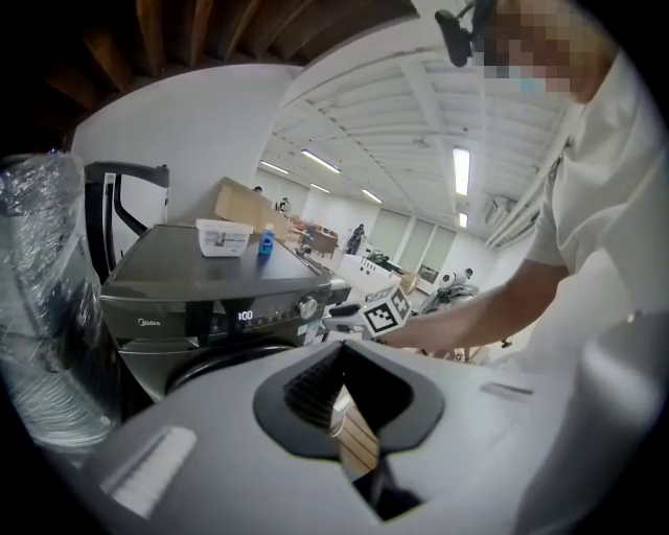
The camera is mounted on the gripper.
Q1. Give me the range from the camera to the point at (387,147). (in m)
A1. That's 2.374 meters.

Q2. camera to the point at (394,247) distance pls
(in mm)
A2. It's about 4993 millimeters away.

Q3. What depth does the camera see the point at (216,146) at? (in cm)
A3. Looks like 99.5 centimeters.

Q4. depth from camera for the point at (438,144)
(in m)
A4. Its depth is about 1.482 meters.

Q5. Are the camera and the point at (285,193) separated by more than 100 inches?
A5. Yes.

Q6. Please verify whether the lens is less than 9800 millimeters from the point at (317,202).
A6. Yes.

